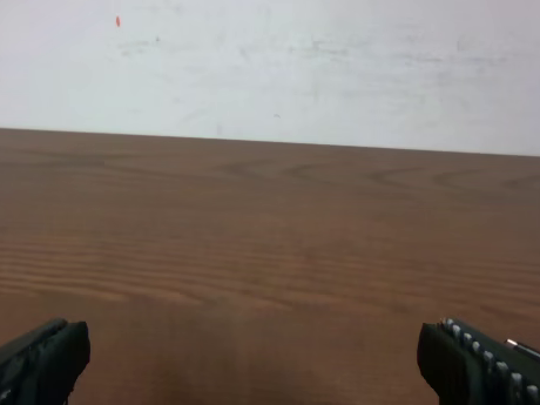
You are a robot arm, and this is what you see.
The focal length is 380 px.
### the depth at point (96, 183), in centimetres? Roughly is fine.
Roughly 46 cm

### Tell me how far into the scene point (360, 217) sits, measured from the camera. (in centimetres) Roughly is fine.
Roughly 44 cm

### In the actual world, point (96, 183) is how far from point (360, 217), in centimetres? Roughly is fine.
Roughly 32 cm

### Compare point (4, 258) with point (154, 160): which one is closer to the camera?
Point (4, 258)

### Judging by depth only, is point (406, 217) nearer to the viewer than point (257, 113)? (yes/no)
Yes

